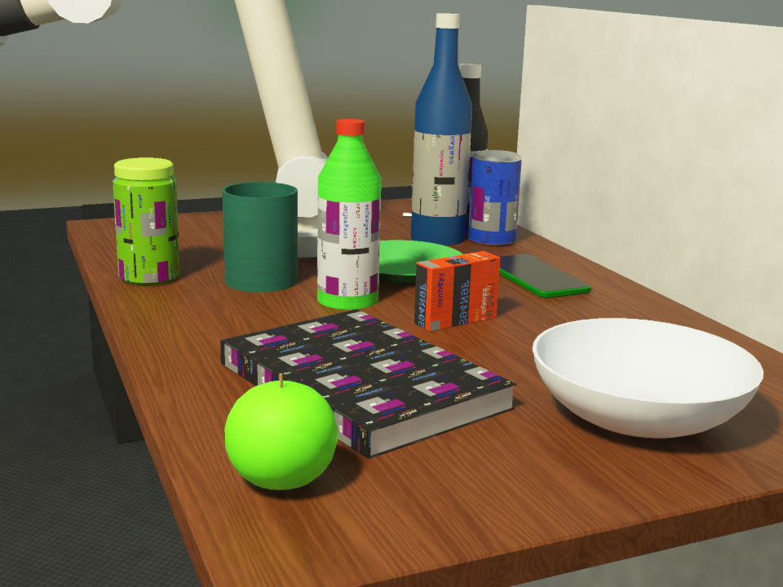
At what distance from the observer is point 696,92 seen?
4.076ft

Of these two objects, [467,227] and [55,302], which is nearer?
[467,227]

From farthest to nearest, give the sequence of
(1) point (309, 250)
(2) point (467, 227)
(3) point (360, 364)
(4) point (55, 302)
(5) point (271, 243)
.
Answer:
(4) point (55, 302)
(2) point (467, 227)
(1) point (309, 250)
(5) point (271, 243)
(3) point (360, 364)

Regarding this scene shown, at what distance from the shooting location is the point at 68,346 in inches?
134.18

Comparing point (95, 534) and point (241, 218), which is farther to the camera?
point (95, 534)

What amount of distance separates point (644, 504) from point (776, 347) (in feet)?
1.761

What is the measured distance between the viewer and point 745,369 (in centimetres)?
83.4

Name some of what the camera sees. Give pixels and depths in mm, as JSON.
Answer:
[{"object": "jar", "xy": [146, 221], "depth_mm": 1106}, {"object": "mug", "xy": [260, 236], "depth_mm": 1105}]

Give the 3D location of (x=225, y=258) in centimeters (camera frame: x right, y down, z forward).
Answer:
(-19.2, -4.0, 113.8)

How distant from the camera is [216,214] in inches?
57.79

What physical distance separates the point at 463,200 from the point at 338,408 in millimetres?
609

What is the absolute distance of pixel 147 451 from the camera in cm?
270.3

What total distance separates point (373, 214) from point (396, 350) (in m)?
0.210

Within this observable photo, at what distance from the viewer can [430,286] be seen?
100.5cm

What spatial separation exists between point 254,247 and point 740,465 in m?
0.578

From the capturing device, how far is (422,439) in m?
0.786

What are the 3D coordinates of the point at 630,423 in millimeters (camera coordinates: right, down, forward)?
(184, 100, 758)

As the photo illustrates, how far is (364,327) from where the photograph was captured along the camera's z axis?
959mm
